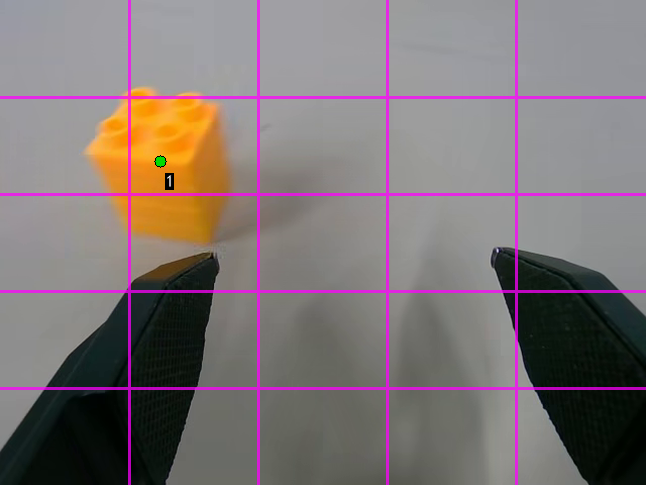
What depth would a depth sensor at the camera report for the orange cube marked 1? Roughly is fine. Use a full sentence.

The camera's distance to the orange cube marked 1 comes out to 0.12 metres.

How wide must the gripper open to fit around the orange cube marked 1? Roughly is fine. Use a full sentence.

The physical width of the orange cube marked 1 comes out to 0.05 metres.

